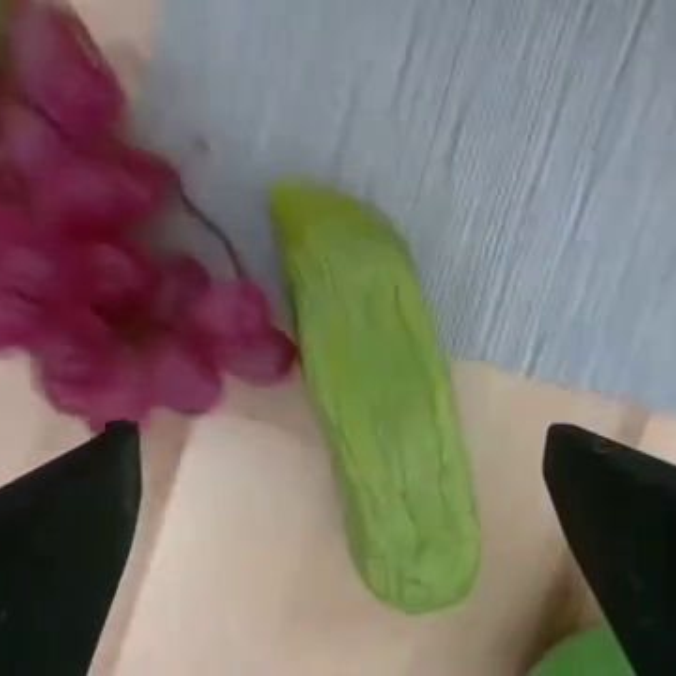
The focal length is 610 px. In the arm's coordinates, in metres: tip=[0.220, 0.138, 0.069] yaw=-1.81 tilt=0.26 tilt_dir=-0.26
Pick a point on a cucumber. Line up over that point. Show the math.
Cucumber: pixel (378, 442)
Spot straight below the gripper: (336, 397)
Error right in the picture ≈ 0.011 m
Error up in the picture ≈ -0.012 m
Picture right, in the arm's axes = (cos(yaw), sin(yaw)) = (cos(-1.81), sin(-1.81)) = (-0.237, -0.972)
Picture up, in the arm's axes = (-sin(yaw), cos(yaw)) = (0.972, -0.237)
Move = error right * picture right + error up * picture up = 0.011 * (-0.237, -0.972) + (-0.012) * (0.972, -0.237) = (-0.014, -0.008) m
Target = tip + move = (0.220, 0.138) + (-0.014, -0.008) = (0.206, 0.130) m
Length of the move = sqrt((-0.014)^2 + (-0.008)^2) = 0.016 m
Lined up before moving (within 0.02 m)? 0.016 < 0.02, so yes
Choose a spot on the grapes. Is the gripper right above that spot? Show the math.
Grapes: pixel (57, 299)
Spot straight below the gripper: (336, 397)
Error right in the picture ≈ -0.068 m
Error up in the picture ≈ 0.025 m
Picture right, in the arm's axes = (cos(yaw), sin(yaw)) = (cos(-1.81), sin(-1.81)) = (-0.237, -0.972)
Picture up, in the arm's axes = (-sin(yaw), cos(yaw)) = (0.972, -0.237)
Move = error right * picture right + error up * picture up = -0.068 * (-0.237, -0.972) + 0.025 * (0.972, -0.237) = (0.040, 0.060) m
Target = tip + move = (0.220, 0.138) + (0.040, 0.060) = (0.260, 0.198) m
Length of the move = sqrt(0.040^2 + 0.060^2) = 0.072 m
Lined up (within 0.02 m)? 0.072 >= 0.02, so no
